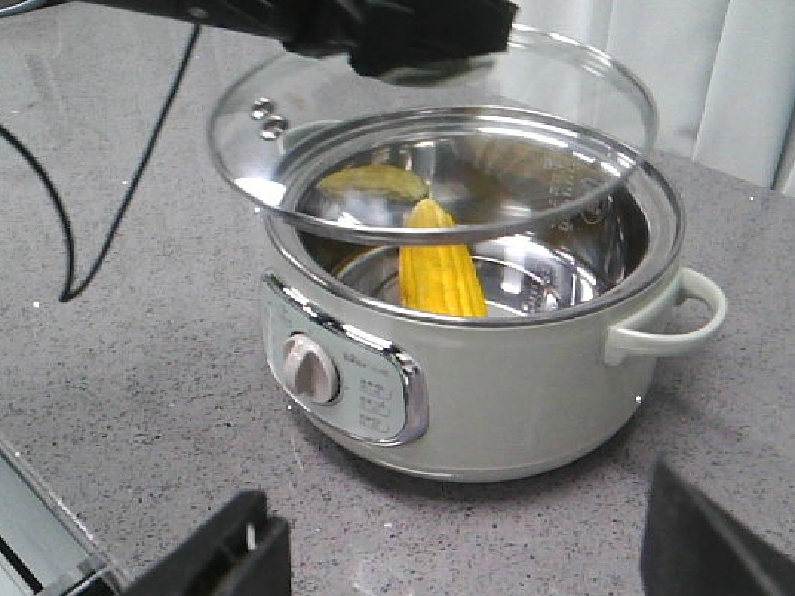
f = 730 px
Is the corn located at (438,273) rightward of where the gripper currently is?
nope
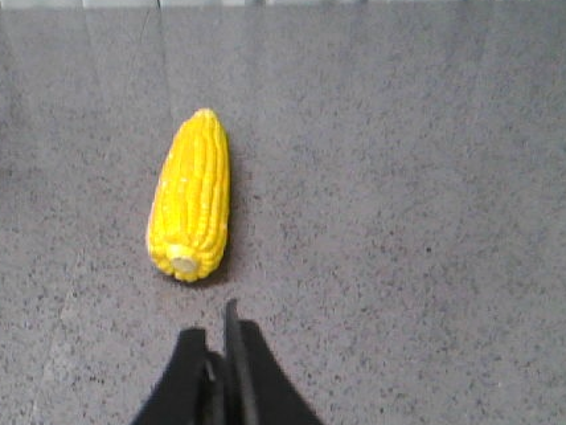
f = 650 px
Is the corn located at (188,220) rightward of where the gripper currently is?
nope
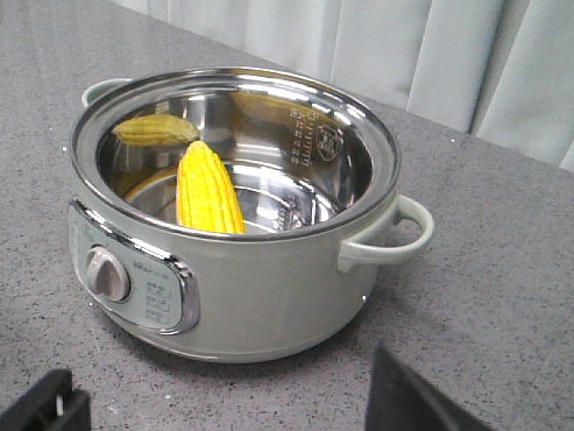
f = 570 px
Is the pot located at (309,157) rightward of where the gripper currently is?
yep
